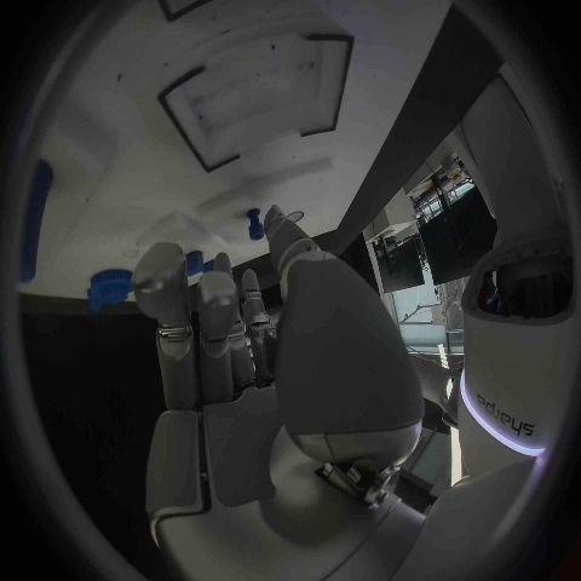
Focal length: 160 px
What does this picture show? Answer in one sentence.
It shows a close view of a robotic hand reaching toward a pale work surface with a few small parts on it.
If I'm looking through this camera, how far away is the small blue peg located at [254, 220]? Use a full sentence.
The camera's distance to the small blue peg located at [254, 220] comes out to 13.2 cm.
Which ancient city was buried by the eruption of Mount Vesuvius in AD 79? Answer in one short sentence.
Pompeii was buried by the eruption.
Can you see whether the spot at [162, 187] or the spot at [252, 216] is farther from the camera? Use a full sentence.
Checking the spot at [162, 187] against the spot at [252, 216], the farther from the camera turns out to be the spot at [252, 216].
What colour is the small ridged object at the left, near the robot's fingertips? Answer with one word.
Blue
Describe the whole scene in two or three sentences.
A grey robotic hand with several jointed fingers reaches toward a pale surface that has a few small coloured parts on it. To the right there is a pale robot part with a glowing ring and the word "sharpa" upside down, with a brighter room behind it. The view is dim and has a dark, rounded border.
